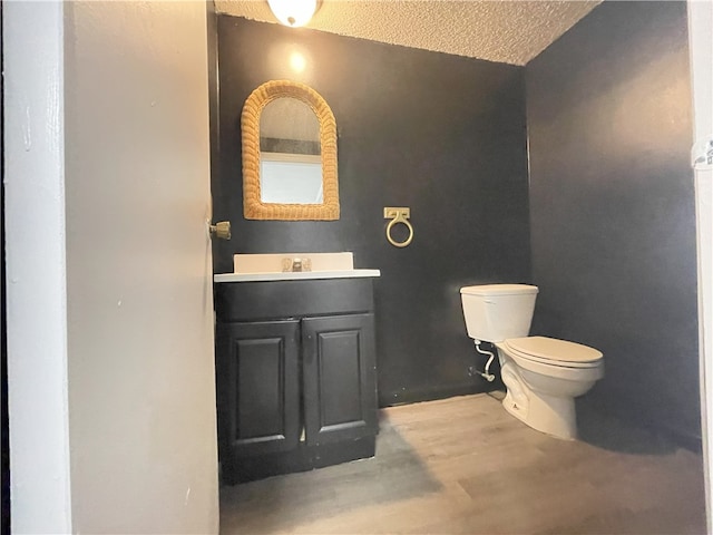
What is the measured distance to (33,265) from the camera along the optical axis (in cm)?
25

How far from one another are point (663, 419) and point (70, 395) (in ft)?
7.10

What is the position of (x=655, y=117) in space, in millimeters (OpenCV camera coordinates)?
(1438, -720, 1484)

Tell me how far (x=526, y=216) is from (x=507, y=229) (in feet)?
0.59

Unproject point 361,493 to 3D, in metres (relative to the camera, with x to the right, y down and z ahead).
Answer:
(0.02, 0.83, 1.13)

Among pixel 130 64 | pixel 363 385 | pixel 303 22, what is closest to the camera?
pixel 130 64

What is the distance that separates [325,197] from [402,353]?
3.36 feet

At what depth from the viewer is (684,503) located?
1.04m

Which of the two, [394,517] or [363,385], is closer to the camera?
[394,517]

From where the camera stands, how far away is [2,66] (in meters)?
0.25

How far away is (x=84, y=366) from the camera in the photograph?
28 cm

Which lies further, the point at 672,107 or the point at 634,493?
the point at 672,107

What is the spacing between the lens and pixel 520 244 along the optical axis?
2117 millimetres

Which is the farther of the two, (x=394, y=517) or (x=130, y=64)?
(x=394, y=517)

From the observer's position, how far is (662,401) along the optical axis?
147 cm

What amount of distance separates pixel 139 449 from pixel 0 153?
13.8 inches

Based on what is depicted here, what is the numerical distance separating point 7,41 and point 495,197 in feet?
7.26

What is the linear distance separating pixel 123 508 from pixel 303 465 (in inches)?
42.7

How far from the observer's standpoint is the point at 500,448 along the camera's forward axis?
1385 mm

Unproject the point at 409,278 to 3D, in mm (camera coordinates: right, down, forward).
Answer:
(324, 65, 1893)

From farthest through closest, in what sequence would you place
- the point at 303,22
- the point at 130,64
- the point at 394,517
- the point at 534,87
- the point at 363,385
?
the point at 534,87, the point at 303,22, the point at 363,385, the point at 394,517, the point at 130,64

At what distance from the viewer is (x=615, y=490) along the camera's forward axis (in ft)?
3.65

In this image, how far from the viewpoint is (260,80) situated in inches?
66.0
